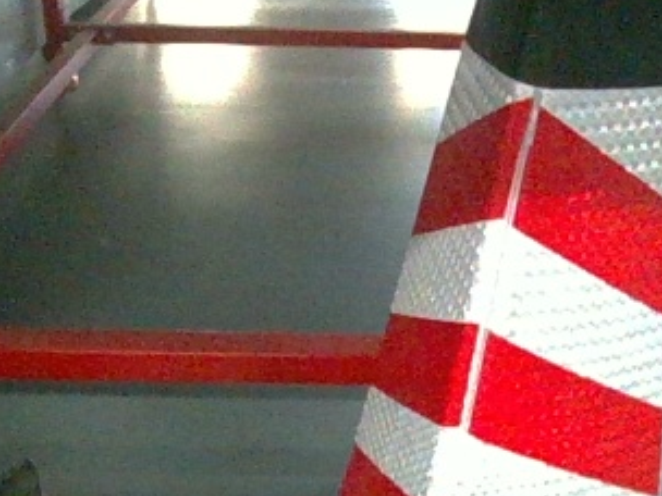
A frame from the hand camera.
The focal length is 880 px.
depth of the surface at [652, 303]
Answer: 515 mm.
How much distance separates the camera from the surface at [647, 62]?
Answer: 465 mm.
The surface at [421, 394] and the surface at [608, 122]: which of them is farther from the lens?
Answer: The surface at [421, 394].
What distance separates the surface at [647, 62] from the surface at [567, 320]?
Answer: 146 mm.
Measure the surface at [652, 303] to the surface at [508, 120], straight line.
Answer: 145 mm.
